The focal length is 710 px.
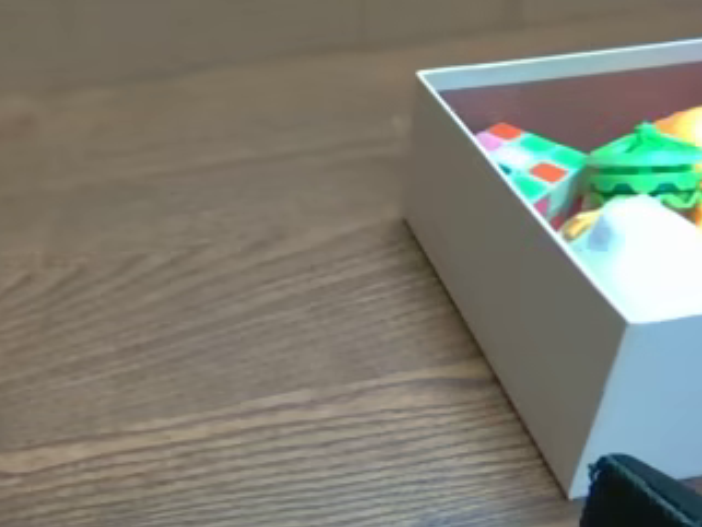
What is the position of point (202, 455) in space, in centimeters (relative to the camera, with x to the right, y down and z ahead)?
(-6.2, 7.9, 29.0)

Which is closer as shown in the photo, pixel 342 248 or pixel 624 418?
pixel 624 418

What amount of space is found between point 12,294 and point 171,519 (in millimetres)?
169

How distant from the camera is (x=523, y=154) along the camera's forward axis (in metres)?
0.371

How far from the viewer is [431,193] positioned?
0.373 metres

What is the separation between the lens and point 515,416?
1.035ft

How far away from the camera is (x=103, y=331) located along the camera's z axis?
0.343 meters

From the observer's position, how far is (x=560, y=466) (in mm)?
287

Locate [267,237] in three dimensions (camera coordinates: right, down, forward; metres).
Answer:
(-0.049, -0.015, 0.408)

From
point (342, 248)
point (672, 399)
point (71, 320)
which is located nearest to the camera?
point (672, 399)

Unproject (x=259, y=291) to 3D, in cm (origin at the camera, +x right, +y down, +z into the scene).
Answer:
(-4.9, 1.5, 37.0)

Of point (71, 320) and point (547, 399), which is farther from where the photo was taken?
point (71, 320)

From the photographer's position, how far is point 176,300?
1.190ft

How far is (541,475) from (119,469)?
16.7cm

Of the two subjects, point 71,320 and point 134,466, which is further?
point 71,320

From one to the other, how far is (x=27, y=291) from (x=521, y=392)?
0.825 ft

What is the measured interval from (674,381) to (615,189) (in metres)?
0.119

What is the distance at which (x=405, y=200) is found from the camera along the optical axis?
16.51 inches

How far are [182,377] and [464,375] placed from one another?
0.128 meters

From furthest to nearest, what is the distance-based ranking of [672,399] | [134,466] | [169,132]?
[169,132] > [134,466] > [672,399]

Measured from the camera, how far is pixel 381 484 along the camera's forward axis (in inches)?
11.22

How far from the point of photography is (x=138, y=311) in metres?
0.356

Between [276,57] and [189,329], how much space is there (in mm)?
339
